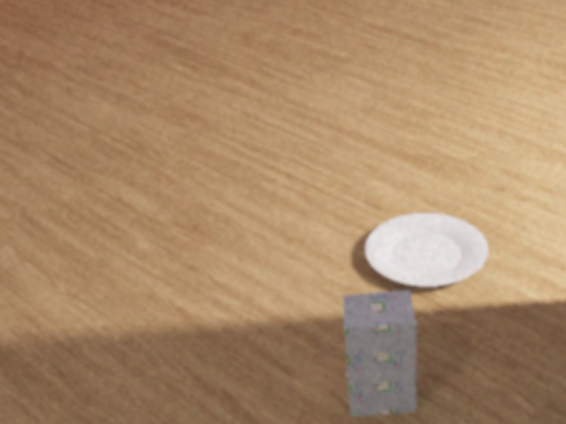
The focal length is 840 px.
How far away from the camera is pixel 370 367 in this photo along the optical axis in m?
1.045

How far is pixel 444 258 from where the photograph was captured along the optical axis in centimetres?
135.3

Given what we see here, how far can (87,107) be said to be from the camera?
6.357ft

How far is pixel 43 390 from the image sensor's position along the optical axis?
1.195m

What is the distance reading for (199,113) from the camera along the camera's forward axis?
6.141 ft

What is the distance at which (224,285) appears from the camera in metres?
1.355

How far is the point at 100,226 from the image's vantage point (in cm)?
153.0

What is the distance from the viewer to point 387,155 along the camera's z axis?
1.655 meters

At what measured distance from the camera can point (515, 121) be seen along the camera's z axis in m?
1.731
